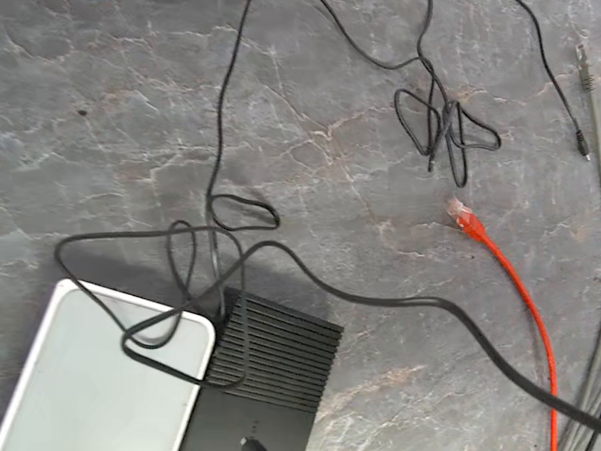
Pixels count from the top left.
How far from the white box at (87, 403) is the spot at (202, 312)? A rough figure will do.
About 7 centimeters

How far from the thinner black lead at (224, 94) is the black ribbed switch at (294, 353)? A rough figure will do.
About 14 centimeters

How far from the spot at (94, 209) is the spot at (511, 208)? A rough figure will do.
About 30 centimeters

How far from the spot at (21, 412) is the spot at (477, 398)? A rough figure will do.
About 29 centimeters

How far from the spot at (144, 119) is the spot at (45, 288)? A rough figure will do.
About 9 centimeters

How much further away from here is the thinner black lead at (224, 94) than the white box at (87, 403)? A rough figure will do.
About 6 centimeters

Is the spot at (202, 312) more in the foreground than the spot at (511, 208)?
Yep

